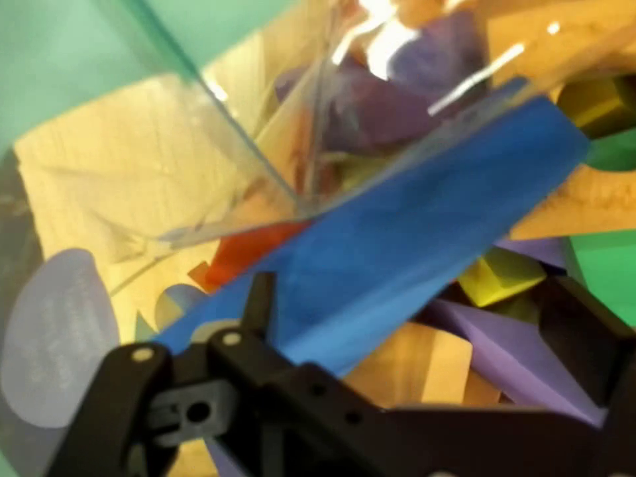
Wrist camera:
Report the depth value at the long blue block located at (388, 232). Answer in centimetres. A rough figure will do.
It's about 16 cm away.

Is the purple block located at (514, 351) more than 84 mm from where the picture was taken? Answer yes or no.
Yes.

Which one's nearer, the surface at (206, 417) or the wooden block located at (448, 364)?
Going with the surface at (206, 417).

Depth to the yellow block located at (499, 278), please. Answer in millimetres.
The camera is 193 mm from the yellow block located at (499, 278).

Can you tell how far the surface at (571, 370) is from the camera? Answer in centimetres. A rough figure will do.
Its depth is about 14 cm.

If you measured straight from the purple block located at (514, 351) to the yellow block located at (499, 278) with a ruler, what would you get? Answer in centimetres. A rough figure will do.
About 3 cm, straight-line.

